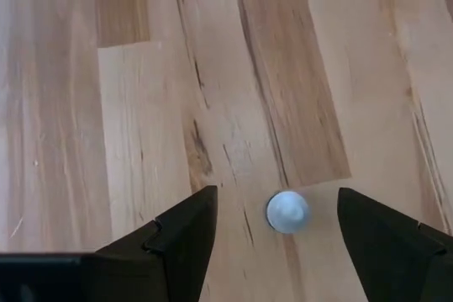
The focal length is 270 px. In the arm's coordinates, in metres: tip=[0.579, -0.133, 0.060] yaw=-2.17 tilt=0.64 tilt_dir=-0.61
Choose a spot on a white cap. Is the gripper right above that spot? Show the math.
White cap: at (287, 202)
Spot straight below the gripper: (283, 201)
Error right in the image ~ 0.002 m
Error up in the image ~ -0.001 m
Image right, in the arm's axes = (cos(yaw), sin(yaw)) = (cos(-2.17), sin(-2.17)) = (-0.564, -0.826)
Image up, in the arm's axes = (-sin(yaw), cos(yaw)) = (0.826, -0.564)
Move = error right * image right + error up * image up = 0.002 * (-0.564, -0.826) + (-0.001) * (0.826, -0.564) = (-0.002, -0.001) m
Target = tip + move = (0.579, -0.133) + (-0.002, -0.001) = (0.577, -0.134) m
Distance to move = sqrt((-0.002)**2 + (-0.001)**2) = 0.002 m
Lined up (within 0.02 m)? 0.002 < 0.02, so yes
